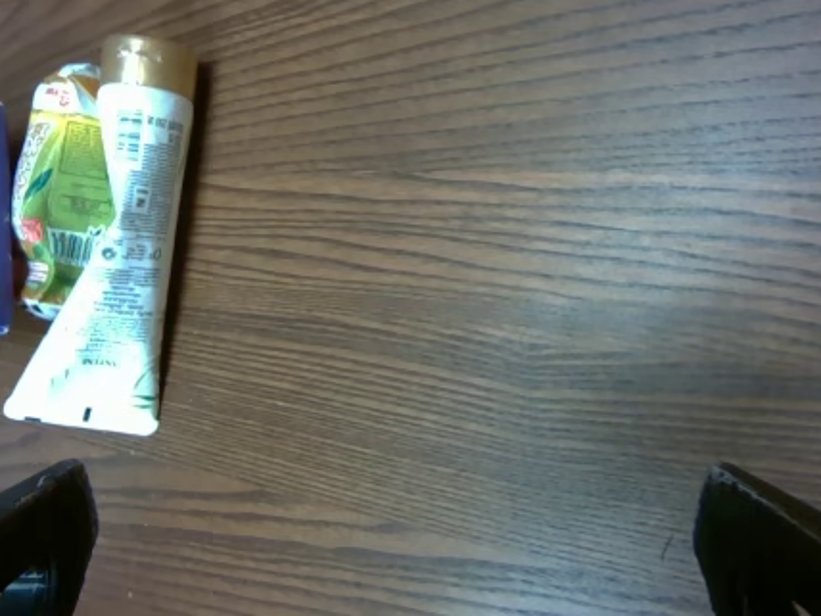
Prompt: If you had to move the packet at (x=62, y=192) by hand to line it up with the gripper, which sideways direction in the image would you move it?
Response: right

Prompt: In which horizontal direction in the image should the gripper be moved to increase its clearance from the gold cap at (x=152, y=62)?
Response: right

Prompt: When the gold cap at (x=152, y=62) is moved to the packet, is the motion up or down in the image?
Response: down

